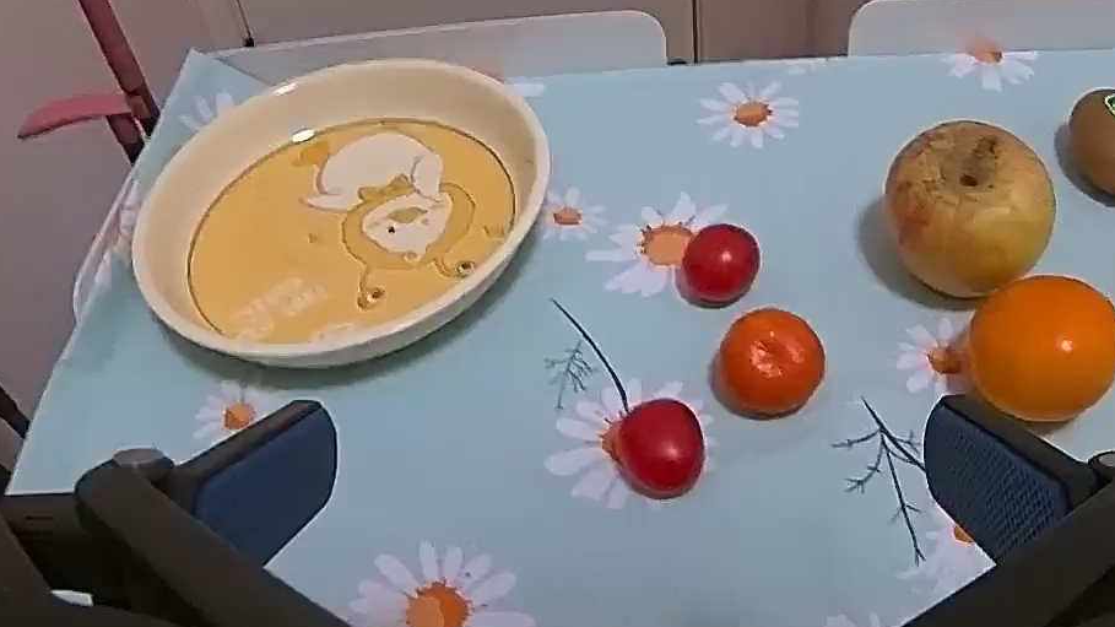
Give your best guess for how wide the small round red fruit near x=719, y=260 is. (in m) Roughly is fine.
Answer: approximately 0.03 metres
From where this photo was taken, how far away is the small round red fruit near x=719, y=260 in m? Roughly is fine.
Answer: approximately 0.37 metres
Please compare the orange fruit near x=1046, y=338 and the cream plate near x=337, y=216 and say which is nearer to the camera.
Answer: the orange fruit
